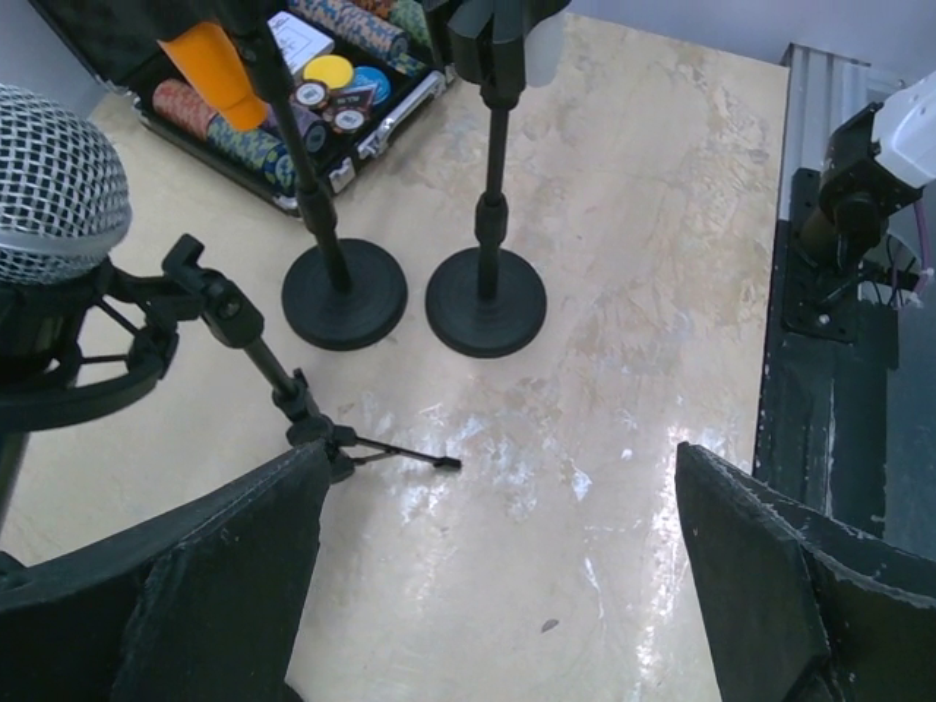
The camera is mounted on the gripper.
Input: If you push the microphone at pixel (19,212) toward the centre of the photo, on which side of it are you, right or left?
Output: Left.
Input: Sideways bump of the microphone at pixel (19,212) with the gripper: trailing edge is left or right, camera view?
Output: Right.
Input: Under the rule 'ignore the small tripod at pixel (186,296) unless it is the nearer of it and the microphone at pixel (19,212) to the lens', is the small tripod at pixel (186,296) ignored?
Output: Yes.
